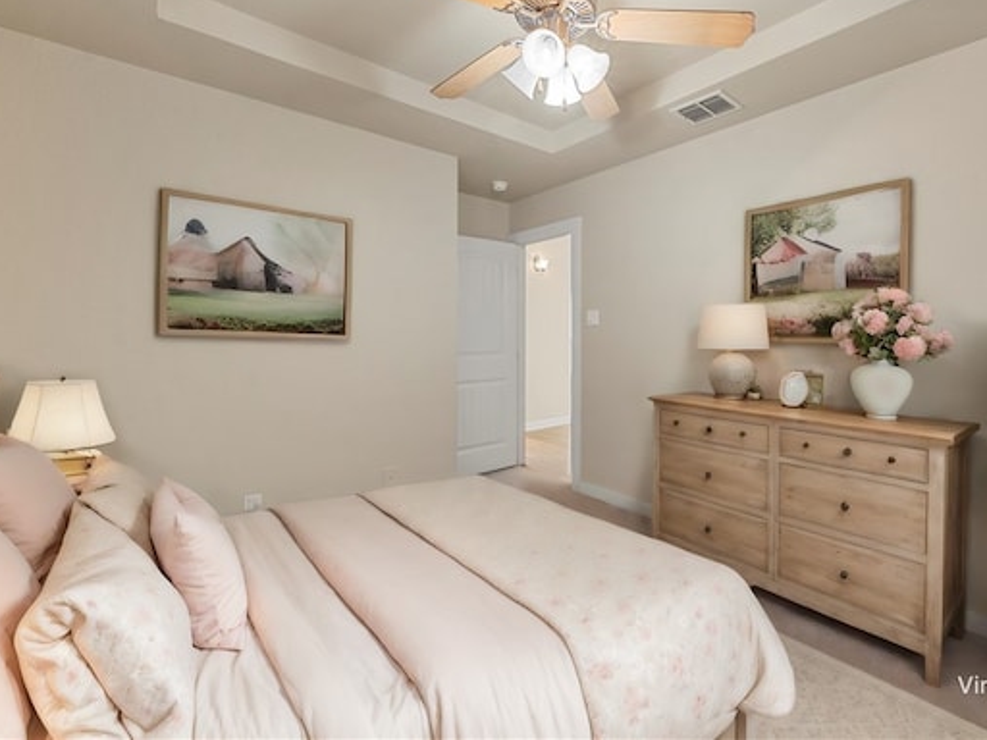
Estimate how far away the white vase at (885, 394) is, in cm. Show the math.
Opposite edges: (850, 384), (913, 384)
Actual span ≈ 26.7 cm
Span in the image = 913 − 850 = 63 px
Focal length ≈ 530 px
Depth = focal length × actual span ÷ span in the image = 530 × 26.7 ÷ 63 = 224.6 cm
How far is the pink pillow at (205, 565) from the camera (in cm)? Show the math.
Opposite edges: (164, 480), (239, 650)
Actual span ≈ 42.3 cm
Span in the image = √((239 − 164)² + (650 − 480)²) = 186 px
Depth = focal length × actual span ÷ span in the image = 530 × 42.3 ÷ 186 = 120.5 cm
